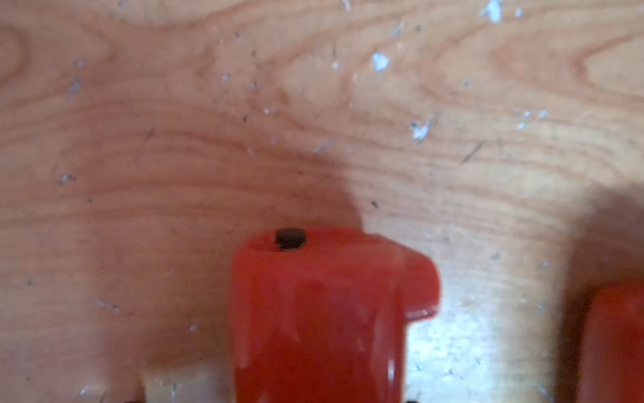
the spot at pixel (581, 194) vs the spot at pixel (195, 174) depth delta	2 centimeters
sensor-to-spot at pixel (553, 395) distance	11 centimeters
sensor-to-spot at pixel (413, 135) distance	9 centimeters
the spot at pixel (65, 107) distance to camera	7 centimeters
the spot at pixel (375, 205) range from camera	9 centimeters
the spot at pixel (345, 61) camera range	8 centimeters
